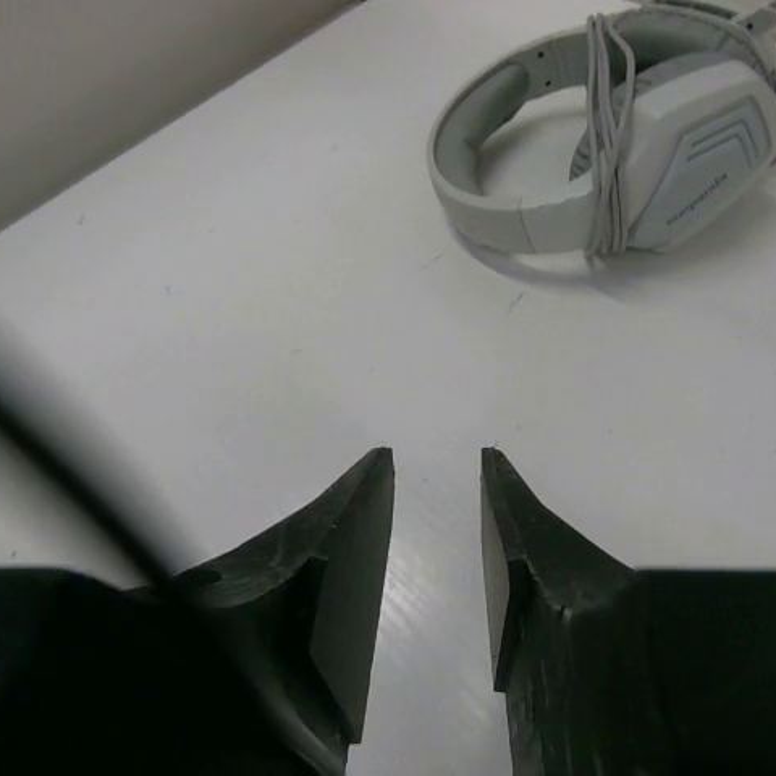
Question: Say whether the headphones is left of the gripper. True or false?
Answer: false

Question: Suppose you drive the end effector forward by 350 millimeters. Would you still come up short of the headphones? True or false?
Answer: false

